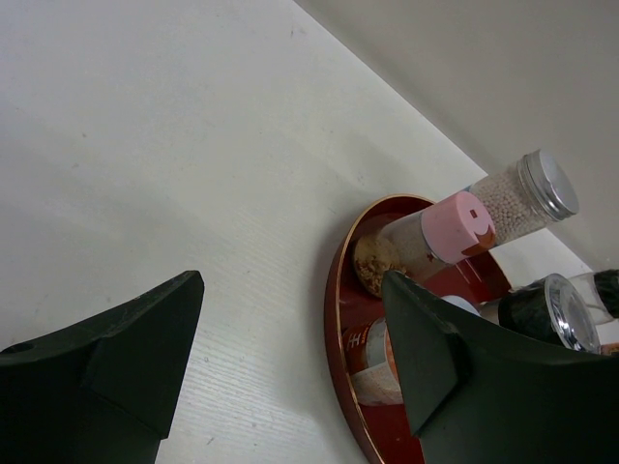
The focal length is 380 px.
Input: Which direction, left or right, aligns the end effector with the red tray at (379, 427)?
A) left
B) right
Output: B
Input: Looking at this frame, how far are the fingertips from the pink cap?
A) 65mm
B) 258mm
C) 103mm
D) 163mm
Output: D
